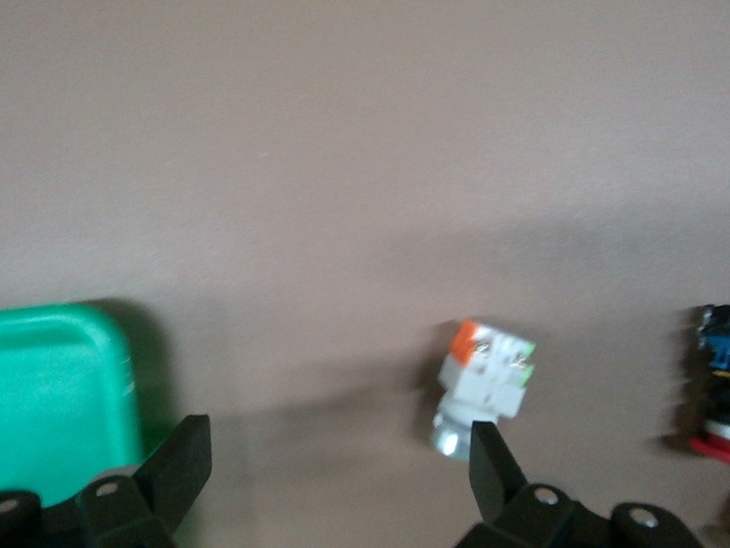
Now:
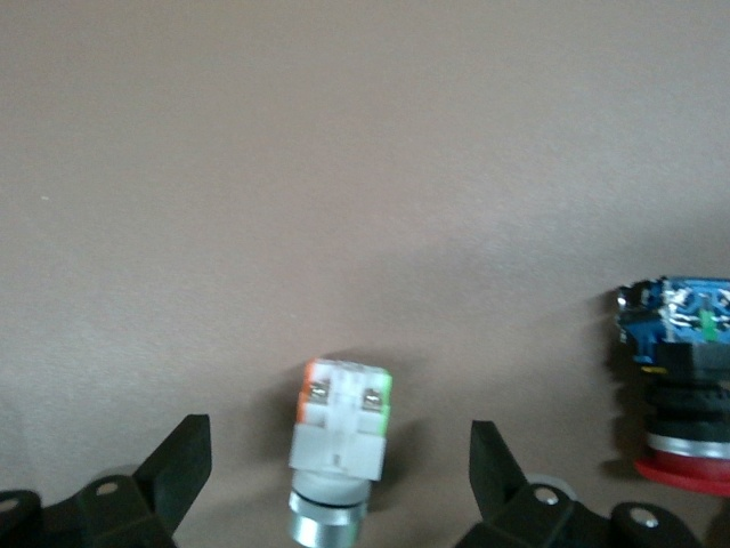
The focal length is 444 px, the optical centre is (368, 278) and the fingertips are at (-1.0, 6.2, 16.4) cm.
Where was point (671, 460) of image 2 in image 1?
[721, 442]
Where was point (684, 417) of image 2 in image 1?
out of view
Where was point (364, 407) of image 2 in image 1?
[514, 364]
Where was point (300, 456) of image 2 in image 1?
[462, 390]
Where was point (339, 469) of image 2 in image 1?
[487, 405]
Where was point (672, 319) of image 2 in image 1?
out of view
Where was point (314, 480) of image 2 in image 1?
[466, 409]
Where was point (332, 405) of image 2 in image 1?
[492, 360]
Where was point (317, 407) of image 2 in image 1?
[481, 358]
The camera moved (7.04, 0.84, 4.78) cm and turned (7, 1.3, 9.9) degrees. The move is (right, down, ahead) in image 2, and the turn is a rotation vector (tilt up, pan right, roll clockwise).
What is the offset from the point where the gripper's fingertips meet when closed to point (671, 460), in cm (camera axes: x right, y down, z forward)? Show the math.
In image 1: (721, 442)
Lens distortion: small
Without the rotation = (721, 442) rotated by (-7, -1.3, -9.9) degrees = (748, 437)
Disparity in x = 748 - 671 = 77 px
Pixels from centre = 748 - 368 = 380 px
Depth = (focal length * move right - pixels from centre * move ahead) / disparity = (444 * 7.04 - 380 * 4.78) / 77 = (3125.76 - 1816.4) / 77 = 1309.36 / 77 = 17.0 cm
Right of the camera = (x - centre x) * depth / focal length = (671 - 368) * 17.0 / 444 = 11.6 cm
Down from the camera = (y - centre y) * depth / focal length = (460 - 278) * 17.0 / 444 = 7.0 cm
From the fingertips = (right, down, depth) - fingertips = (11.6, 7.0, 17.0) - (-1.0, 6.2, 16.4) = (12.6, 0.8, 0.6) cm
If I closed now, would that point be between the fingertips? no
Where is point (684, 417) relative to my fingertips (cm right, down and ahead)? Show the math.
In image 1: out of view, so can't triangulate
Depth by eye ≈ 16.3 cm
Right of the camera ≈ 11.8 cm
Down from the camera ≈ 5.1 cm
From the fingertips = (right, down, depth) - fingertips = (11.8, 5.1, 16.3) - (-1.0, 6.2, 16.4) = (12.8, -1.1, -0.1) cm
If I closed now, would that point be between the fingertips? no
